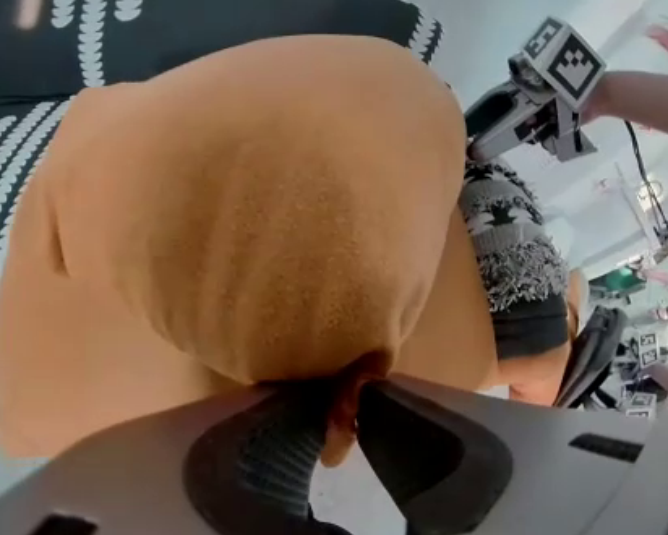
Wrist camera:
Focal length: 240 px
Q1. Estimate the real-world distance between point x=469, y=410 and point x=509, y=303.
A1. 24.4 centimetres

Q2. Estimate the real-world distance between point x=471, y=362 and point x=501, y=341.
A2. 5.7 centimetres

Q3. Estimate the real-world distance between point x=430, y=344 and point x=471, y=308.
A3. 7.5 centimetres

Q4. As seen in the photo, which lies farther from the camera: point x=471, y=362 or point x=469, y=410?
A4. point x=471, y=362

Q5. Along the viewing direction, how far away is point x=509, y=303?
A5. 24.5 centimetres

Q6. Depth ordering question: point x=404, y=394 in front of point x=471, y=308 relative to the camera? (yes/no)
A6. yes

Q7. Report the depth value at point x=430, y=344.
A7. 21.5 centimetres

